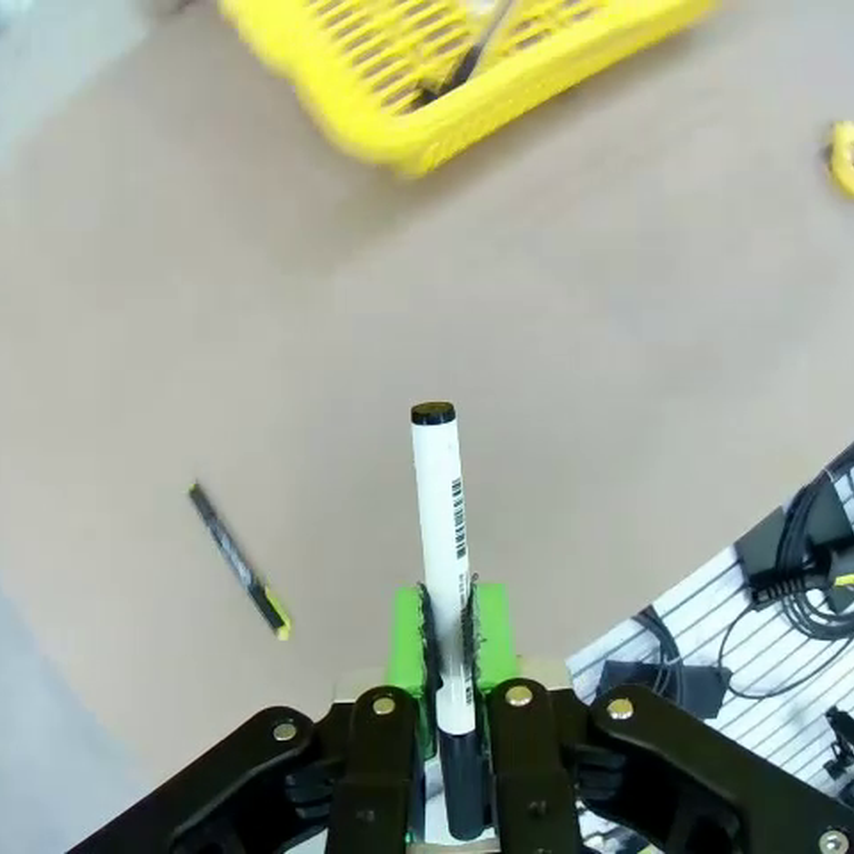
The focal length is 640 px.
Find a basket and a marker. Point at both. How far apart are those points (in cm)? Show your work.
Basket: at (335, 75), depth ≈ 25.0 cm
Marker: at (257, 588), depth ≈ 46.8 cm
Difference in the image plane ≈ 28.4 cm
Depth difference = 46.8 − 25.0 = 21.8 cm
Total distance = √(difference in the image plane² + depth difference²) = √(28.4² + 21.8²) = 35.8 cm
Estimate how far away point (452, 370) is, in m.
0.449
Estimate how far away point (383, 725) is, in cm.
10.2
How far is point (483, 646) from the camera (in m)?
0.124
